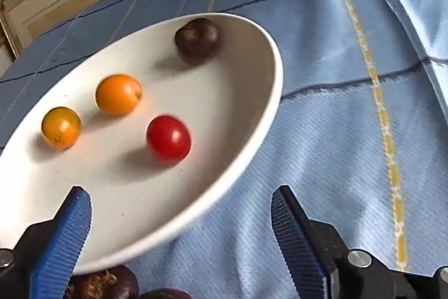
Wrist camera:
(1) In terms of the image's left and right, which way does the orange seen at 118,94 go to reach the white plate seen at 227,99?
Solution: right
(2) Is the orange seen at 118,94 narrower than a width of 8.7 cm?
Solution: Yes.
